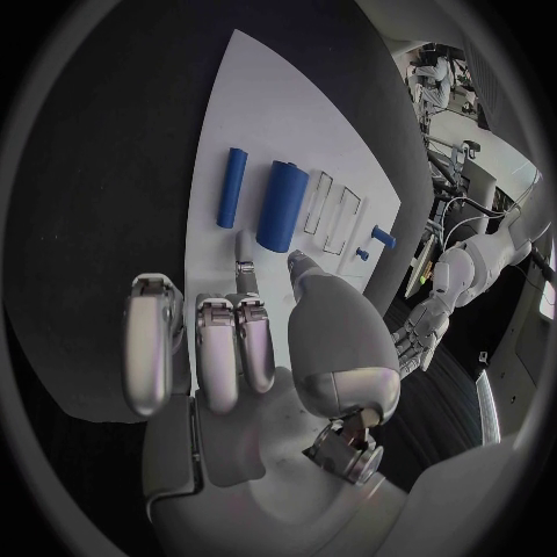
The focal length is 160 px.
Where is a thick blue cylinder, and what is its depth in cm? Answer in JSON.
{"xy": [287, 186], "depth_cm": 11.2}
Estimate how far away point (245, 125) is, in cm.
10.2
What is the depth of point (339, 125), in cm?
13.6
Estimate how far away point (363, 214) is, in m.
0.211
